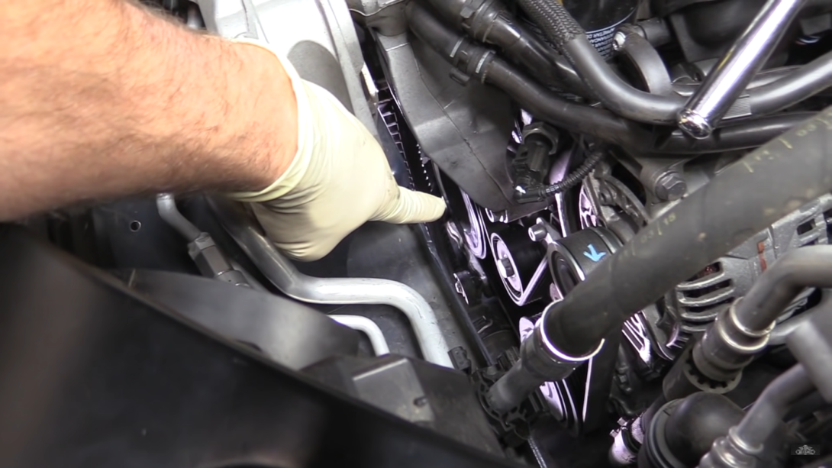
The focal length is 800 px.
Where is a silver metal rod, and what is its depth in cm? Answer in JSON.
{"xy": [332, 285], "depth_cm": 53.9}
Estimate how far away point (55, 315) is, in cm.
32.7
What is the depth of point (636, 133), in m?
0.460
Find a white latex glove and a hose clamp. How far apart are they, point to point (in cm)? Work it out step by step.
White latex glove: pixel (331, 181), depth ≈ 52.3 cm
Hose clamp: pixel (557, 352), depth ≈ 41.4 cm
Difference across the image ≈ 16.1 cm
Depth difference = 52.3 - 41.4 = 10.9 cm
Total distance = √(difference across the image² + depth difference²) = √(16.1² + 10.9²) = 19.4 cm
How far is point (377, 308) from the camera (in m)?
0.552
